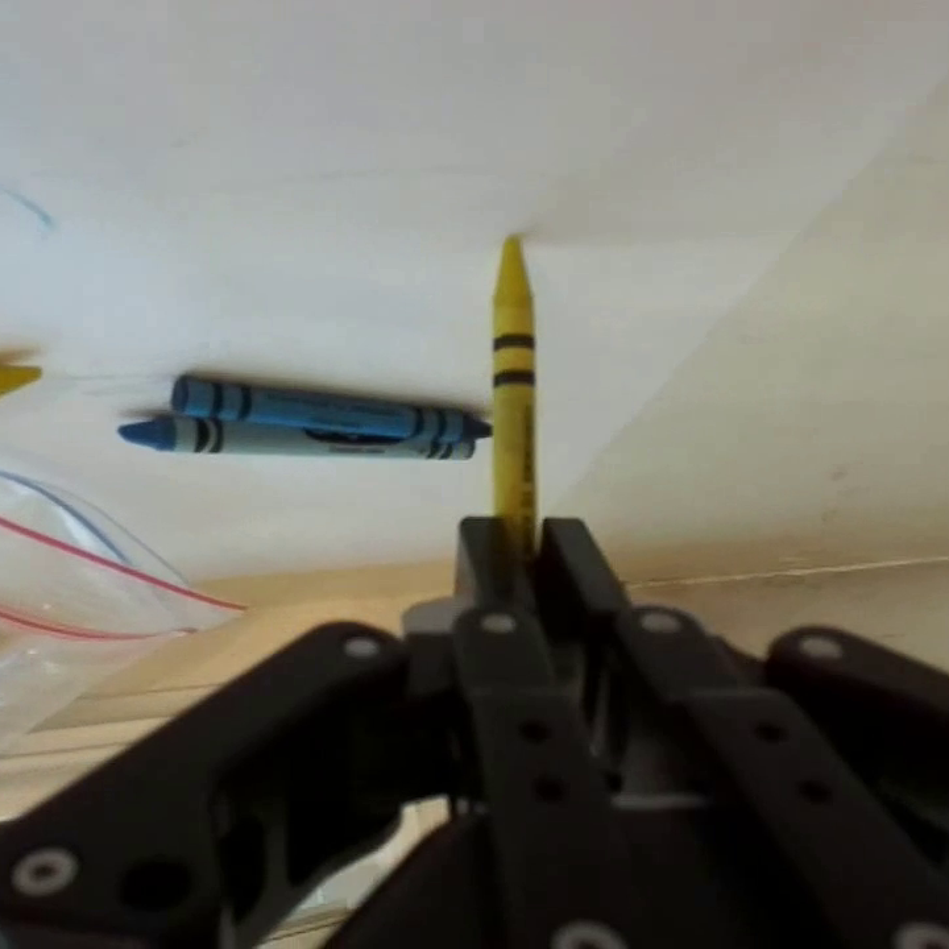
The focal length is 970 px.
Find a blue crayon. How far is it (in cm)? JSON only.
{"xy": [174, 432], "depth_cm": 22.4}
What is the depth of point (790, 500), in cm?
35.9
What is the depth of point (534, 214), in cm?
17.2
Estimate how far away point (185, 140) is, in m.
0.14
